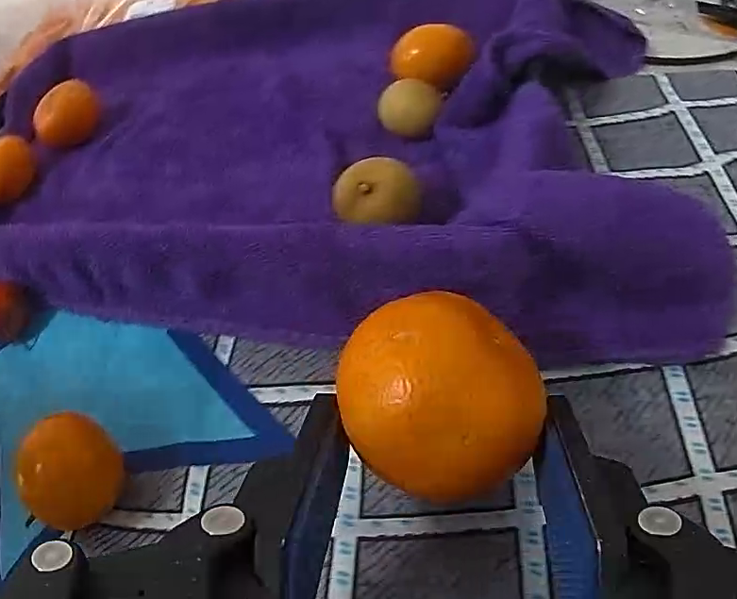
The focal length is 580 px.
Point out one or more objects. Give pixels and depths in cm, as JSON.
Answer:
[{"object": "purple towel", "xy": [242, 149], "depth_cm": 24.1}, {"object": "small orange", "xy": [430, 52], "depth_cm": 22.4}]

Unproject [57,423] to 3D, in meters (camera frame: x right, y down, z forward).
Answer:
(-0.083, 0.033, 0.137)

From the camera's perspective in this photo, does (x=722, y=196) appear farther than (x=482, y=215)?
Yes

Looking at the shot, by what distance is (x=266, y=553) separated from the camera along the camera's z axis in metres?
0.075

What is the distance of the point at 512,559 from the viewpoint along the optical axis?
115 mm

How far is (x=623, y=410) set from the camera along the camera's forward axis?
132 millimetres

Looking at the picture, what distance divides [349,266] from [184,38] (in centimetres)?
25.5

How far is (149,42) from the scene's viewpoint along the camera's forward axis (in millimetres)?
325

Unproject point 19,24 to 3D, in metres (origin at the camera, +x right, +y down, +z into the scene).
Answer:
(-0.294, -0.214, 0.374)

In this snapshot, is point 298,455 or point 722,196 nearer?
point 298,455

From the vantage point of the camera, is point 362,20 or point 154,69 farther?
point 154,69

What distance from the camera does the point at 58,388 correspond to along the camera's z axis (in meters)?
0.178

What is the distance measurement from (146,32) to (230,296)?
25.3 cm

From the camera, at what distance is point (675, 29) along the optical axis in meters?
0.259

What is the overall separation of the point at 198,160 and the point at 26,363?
11.3 cm

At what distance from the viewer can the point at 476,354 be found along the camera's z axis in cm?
10.0

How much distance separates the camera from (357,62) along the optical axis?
0.275 m

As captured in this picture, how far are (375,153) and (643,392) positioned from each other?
134 mm
